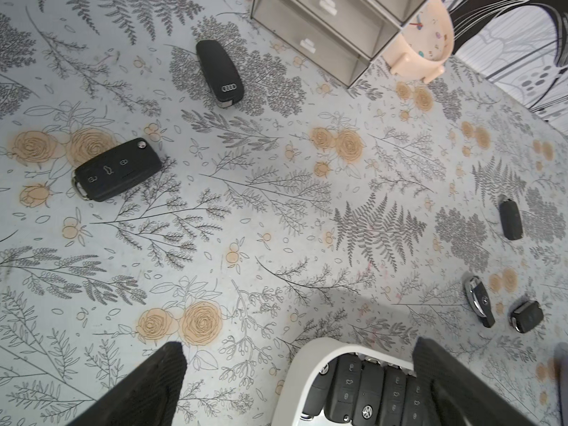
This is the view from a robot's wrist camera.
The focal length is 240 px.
farther target (the spot at (270, 107), the spot at (536, 68)): The spot at (536, 68).
camera-to-spot at (318, 54) distance: 30.0 cm.
farther from viewpoint the spot at (462, 15) vs the spot at (259, 69): The spot at (462, 15).
depth at the spot at (282, 152): 28.9 cm.
the spot at (255, 249) camera distance: 26.5 cm.
distance from the spot at (282, 152) to the spot at (536, 68): 54.3 cm.
point-to-point distance the spot at (318, 54)–the spot at (255, 249): 23.9 cm.
